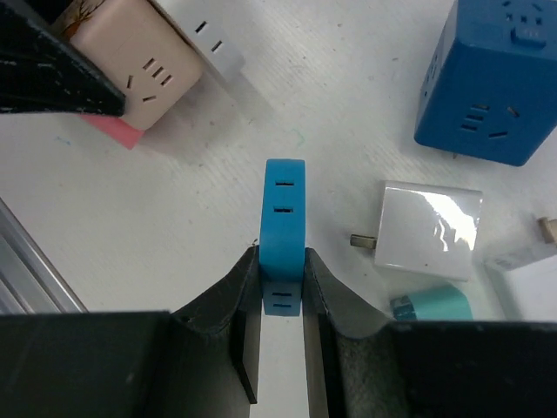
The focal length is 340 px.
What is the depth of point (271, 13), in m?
0.237
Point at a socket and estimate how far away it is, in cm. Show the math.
Position in the image: (123, 35)
Edge pixels: (104, 71), (163, 17)
Size in the image = sqrt((163 - 104)^2 + (71 - 17)^2) = 80 px
True size ≈ 4.1 cm
Depth = focal length * true size / size in the image = 340 * 4.1 / 80 = 17.4 cm
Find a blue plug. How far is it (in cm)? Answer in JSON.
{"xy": [488, 97], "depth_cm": 15.6}
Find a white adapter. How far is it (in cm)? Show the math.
Position in the image: (428, 225)
Edge pixels: (409, 270), (421, 185)
Size in the image = sqrt((421 - 409)^2 + (270 - 185)^2) = 86 px
True size ≈ 5.1 cm
Depth = focal length * true size / size in the image = 340 * 5.1 / 86 = 20.2 cm
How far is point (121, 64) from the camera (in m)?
0.172
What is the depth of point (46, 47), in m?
0.149
